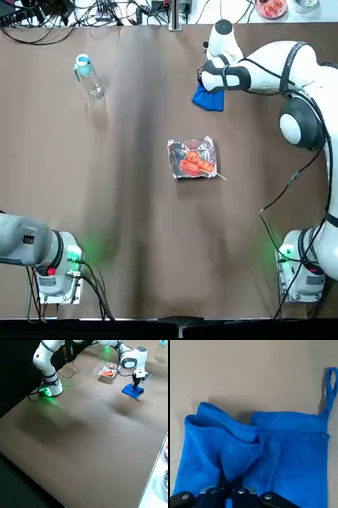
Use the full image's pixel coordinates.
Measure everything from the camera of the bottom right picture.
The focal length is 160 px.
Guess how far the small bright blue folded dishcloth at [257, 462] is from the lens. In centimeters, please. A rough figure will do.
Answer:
15 centimetres
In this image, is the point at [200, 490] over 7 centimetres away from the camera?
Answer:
yes
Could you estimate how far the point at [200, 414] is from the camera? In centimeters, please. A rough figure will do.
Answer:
15 centimetres
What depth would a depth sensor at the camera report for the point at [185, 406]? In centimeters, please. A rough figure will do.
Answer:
16 centimetres
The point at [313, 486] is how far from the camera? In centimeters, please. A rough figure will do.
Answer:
16 centimetres
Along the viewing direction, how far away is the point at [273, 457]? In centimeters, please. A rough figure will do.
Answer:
16 centimetres
